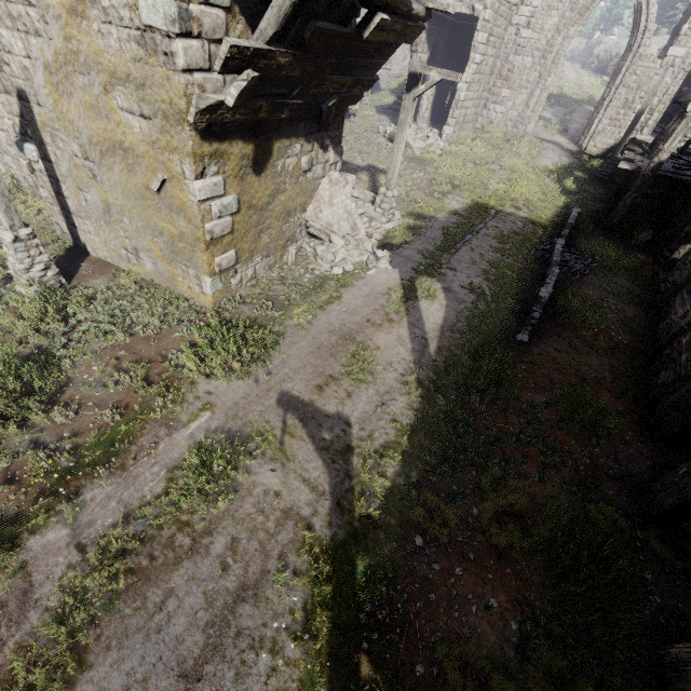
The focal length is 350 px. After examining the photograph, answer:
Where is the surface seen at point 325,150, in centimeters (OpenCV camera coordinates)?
(-59, -573, 1016)

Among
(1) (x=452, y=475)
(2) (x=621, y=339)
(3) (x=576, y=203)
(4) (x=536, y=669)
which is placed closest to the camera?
(4) (x=536, y=669)

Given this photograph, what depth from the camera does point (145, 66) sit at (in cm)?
577

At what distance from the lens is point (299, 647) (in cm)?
427

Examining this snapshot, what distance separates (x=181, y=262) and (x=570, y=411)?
931 cm

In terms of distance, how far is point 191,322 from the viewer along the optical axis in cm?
810

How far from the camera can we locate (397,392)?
727 centimetres

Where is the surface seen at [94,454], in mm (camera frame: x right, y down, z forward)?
(-4172, 1803, 5742)

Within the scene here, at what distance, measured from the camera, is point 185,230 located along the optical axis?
748 cm

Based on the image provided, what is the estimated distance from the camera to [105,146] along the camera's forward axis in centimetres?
724

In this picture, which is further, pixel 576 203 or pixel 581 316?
pixel 576 203

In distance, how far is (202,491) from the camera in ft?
17.8

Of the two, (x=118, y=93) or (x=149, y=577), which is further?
(x=118, y=93)

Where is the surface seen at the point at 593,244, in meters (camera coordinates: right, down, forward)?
(9.63, -3.92, 13.43)

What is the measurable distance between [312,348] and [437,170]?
45.4 ft

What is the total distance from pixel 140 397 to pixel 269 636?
15.2ft

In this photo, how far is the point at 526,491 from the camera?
615cm

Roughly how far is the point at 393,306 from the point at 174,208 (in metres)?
5.60

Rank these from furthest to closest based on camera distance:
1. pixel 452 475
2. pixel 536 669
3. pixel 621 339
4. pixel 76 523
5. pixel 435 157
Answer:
1. pixel 435 157
2. pixel 621 339
3. pixel 452 475
4. pixel 76 523
5. pixel 536 669

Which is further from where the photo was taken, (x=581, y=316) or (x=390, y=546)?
(x=581, y=316)

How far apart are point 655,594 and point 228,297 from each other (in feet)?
32.6

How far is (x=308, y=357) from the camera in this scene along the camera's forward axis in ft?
25.2

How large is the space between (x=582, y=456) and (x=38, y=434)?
32.9 ft
